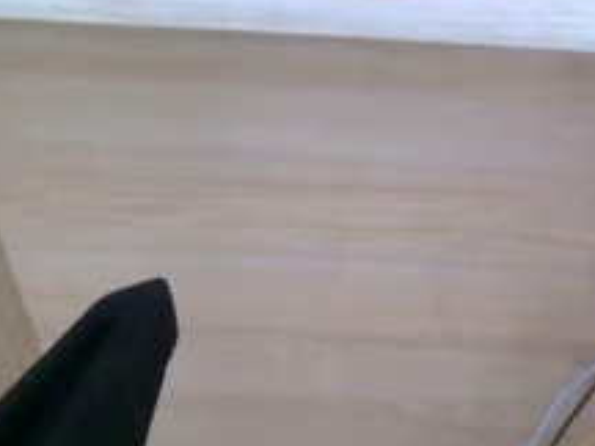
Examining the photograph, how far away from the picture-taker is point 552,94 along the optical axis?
0.767 meters

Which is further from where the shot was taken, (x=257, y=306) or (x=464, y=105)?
(x=257, y=306)

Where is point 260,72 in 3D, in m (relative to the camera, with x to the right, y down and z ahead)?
(-0.029, -0.122, 0.798)

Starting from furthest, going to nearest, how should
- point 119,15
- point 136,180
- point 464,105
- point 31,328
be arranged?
point 31,328 → point 136,180 → point 464,105 → point 119,15

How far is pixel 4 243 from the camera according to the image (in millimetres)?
952

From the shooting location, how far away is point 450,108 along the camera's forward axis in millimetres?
793

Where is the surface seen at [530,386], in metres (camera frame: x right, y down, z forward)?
(0.260, 0.186, 0.995)

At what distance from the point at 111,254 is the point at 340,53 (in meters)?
0.324

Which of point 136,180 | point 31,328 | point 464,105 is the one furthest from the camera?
point 31,328

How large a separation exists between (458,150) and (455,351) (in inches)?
10.20

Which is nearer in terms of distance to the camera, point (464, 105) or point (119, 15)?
point (119, 15)

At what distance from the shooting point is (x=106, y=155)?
872mm

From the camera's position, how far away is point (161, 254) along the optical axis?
0.939 metres

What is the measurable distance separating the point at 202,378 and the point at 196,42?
16.39 inches

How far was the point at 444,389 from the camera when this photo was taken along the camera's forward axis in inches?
39.97

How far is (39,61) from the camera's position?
2.697 ft

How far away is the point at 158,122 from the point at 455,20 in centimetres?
62.3

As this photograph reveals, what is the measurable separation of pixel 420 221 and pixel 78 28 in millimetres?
333

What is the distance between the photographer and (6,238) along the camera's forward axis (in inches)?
37.33

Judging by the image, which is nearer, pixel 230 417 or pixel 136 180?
pixel 136 180

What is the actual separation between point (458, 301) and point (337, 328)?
135 mm

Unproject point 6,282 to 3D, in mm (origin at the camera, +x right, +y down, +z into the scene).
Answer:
(-282, 63, 956)

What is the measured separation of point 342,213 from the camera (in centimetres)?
87.7
